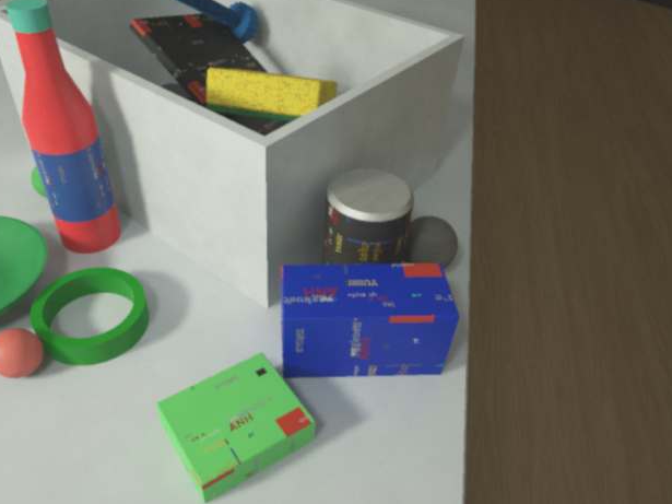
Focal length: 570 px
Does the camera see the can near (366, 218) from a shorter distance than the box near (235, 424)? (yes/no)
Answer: no
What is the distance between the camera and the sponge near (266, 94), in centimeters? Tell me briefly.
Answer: 54.0 centimetres or so.
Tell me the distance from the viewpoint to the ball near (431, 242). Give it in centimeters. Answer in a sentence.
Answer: I'd say 53.7 centimetres.
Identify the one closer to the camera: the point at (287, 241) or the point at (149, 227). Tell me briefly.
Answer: Should be the point at (287, 241).
